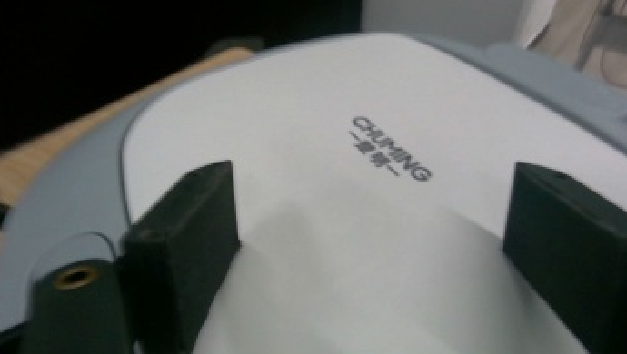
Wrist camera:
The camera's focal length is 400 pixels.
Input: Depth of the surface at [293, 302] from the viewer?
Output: 10.1 centimeters
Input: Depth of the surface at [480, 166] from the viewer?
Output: 13.2 centimeters
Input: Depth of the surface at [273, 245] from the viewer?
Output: 9.8 centimeters
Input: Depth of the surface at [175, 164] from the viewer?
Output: 13.1 centimeters
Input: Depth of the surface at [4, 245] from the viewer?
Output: 11.6 centimeters
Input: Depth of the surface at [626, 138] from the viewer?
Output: 13.6 centimeters
